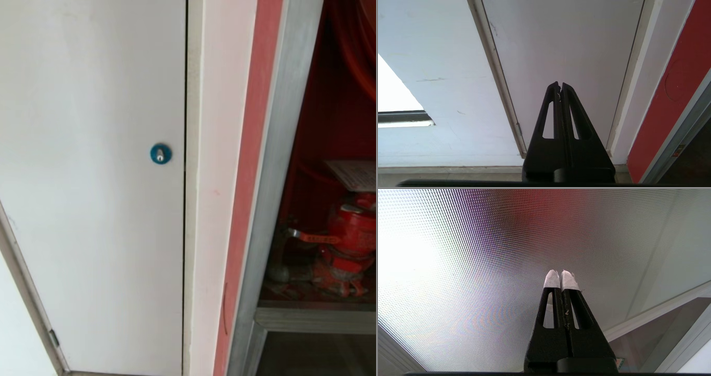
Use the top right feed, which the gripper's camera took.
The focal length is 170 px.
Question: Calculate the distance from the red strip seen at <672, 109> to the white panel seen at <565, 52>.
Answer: 43.7cm

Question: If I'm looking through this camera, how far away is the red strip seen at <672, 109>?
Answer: 59.3cm

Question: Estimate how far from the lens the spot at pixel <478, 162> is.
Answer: 113.9cm

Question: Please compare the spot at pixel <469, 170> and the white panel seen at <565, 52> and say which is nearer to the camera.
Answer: The white panel seen at <565, 52>

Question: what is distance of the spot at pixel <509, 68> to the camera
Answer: 69.2cm

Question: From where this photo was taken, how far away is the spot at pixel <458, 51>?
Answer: 61.5cm

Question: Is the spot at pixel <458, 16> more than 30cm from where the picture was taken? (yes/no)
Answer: Yes

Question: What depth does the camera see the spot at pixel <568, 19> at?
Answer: 56.1cm

